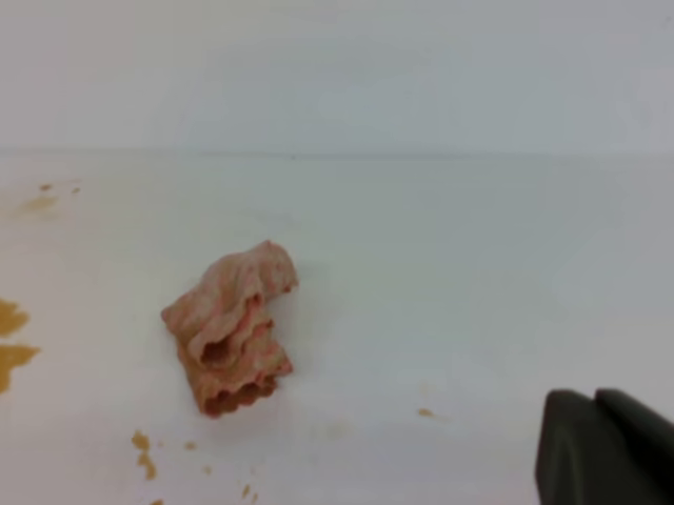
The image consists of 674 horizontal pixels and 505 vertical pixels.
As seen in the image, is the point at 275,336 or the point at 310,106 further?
the point at 310,106

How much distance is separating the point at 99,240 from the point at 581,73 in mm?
415

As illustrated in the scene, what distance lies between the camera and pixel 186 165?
0.58 meters

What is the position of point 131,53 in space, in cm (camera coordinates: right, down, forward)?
(-16.4, -18.5, 54.6)

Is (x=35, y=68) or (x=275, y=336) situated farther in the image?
(x=35, y=68)

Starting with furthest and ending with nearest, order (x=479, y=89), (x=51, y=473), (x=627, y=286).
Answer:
(x=479, y=89), (x=627, y=286), (x=51, y=473)

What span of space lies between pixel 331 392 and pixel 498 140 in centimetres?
33.2

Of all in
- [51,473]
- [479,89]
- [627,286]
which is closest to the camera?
[51,473]

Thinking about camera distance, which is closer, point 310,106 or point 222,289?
point 222,289

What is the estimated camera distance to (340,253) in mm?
468

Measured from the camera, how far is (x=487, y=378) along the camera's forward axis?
0.36m

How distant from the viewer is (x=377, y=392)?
0.35 m

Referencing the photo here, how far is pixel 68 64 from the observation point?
0.55 metres

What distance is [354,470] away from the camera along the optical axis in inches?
12.39

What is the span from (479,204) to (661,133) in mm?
194

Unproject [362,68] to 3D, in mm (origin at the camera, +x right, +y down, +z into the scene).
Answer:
(32, -172, 548)

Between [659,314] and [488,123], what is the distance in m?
0.24

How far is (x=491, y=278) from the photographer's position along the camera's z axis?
0.44m

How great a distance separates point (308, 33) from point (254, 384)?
0.31 m

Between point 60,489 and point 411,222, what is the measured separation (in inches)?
12.12

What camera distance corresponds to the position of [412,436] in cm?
33.2

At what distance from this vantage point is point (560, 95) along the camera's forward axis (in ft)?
1.82

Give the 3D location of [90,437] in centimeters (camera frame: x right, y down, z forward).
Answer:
(-12.1, 8.6, 33.3)
